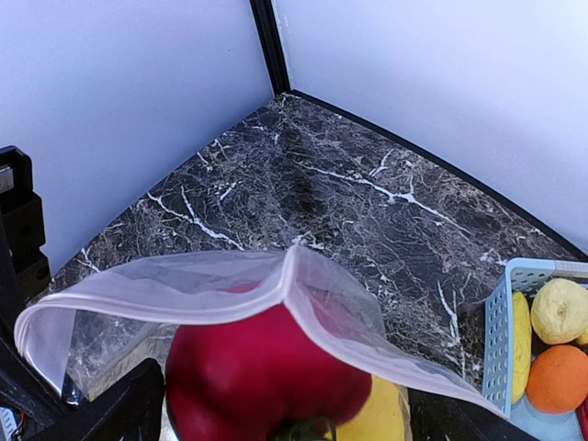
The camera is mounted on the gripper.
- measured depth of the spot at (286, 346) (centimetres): 8.1
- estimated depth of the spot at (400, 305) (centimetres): 34.0
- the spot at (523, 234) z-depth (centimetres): 35.1
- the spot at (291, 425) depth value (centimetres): 7.9
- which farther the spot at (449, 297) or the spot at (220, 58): spot at (220, 58)
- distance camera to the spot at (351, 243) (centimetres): 39.9
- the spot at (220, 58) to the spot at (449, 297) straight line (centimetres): 54.7
